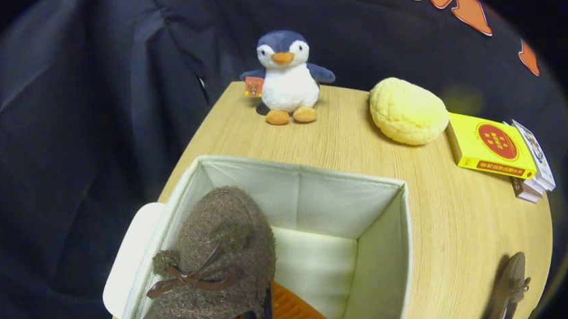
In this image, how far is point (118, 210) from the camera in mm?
601

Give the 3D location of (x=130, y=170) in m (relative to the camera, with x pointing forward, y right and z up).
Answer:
(0.675, -0.556, -0.025)

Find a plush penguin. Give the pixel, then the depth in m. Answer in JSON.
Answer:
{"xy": [287, 75], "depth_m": 0.426}

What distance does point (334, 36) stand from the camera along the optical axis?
1.819 feet

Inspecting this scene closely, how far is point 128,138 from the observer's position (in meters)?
0.68

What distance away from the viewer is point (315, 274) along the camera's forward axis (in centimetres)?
25.6

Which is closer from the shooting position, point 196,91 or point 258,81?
point 258,81

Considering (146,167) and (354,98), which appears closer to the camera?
(354,98)

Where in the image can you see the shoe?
(216, 256)

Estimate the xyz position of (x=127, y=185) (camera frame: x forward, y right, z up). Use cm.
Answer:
(65.3, -55.8, -8.7)

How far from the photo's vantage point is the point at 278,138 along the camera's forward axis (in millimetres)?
465

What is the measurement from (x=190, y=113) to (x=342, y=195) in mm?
827

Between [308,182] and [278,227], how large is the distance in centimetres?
13.4

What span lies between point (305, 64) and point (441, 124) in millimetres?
309

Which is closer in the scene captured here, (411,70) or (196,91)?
(411,70)

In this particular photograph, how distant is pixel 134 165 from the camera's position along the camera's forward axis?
2.348 feet

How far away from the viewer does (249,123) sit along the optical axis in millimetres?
502

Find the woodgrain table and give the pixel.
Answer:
(471, 224)

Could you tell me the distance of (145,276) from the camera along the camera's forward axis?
0.12 metres

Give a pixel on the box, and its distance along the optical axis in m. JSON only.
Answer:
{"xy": [396, 260], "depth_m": 0.146}

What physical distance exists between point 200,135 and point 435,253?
0.55 metres
